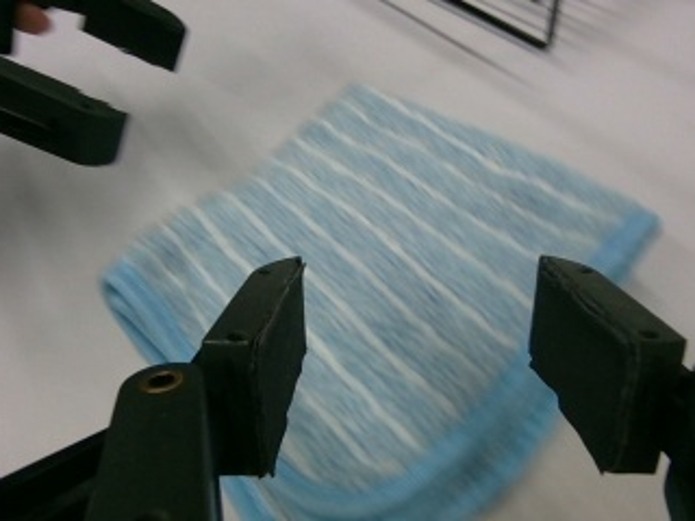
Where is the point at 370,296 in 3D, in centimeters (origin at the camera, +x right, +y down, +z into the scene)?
(0.9, 1.4, 18.6)

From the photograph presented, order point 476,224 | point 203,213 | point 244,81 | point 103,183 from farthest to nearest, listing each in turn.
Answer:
point 244,81 → point 103,183 → point 203,213 → point 476,224

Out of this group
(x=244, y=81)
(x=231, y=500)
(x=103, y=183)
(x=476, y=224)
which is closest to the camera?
(x=231, y=500)

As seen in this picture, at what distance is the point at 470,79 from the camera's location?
244 millimetres

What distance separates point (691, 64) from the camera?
221 mm

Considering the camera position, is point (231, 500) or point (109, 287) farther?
point (109, 287)

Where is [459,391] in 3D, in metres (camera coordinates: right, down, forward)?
(0.038, 0.045, 0.159)

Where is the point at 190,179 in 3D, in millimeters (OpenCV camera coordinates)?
(-78, -41, 241)

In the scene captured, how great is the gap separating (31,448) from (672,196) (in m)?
0.26

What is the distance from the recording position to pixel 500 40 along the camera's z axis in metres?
0.26

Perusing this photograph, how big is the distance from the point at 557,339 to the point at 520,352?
0.08 m

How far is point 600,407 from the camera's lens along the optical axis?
0.07 metres

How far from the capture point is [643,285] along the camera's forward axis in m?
0.17

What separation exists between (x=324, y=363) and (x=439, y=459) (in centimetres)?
5.2

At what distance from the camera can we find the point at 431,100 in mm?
240

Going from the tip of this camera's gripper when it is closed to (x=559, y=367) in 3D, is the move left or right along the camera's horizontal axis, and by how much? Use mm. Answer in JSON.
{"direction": "right", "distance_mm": 24}

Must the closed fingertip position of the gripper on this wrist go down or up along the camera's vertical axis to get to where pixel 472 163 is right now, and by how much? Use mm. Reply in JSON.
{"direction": "up", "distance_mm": 51}

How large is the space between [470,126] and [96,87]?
23.0cm

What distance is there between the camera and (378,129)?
236mm

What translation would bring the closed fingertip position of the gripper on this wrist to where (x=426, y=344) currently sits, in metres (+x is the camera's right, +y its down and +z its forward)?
(0.013, 0.024, 0.059)

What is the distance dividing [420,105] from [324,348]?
13.6 cm

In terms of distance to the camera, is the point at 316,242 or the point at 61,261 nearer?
the point at 316,242

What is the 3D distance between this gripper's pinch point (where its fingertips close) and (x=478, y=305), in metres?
0.07

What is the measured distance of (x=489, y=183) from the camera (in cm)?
20.5

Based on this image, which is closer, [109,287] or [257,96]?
[109,287]

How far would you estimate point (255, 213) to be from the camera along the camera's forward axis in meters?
0.22
